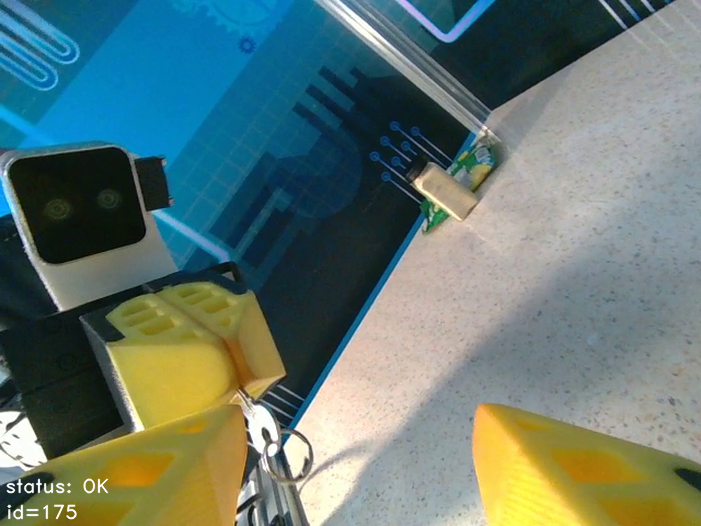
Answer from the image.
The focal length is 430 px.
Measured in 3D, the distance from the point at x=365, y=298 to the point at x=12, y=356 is 672 mm.
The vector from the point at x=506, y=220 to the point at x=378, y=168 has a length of 361 mm.
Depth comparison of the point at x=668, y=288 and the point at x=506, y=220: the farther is the point at x=506, y=220.
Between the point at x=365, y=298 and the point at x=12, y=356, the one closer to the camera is the point at x=12, y=356.
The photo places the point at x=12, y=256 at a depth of 215 mm.
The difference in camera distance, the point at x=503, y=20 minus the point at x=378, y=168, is -165 mm.
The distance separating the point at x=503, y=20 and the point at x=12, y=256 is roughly 698 mm.
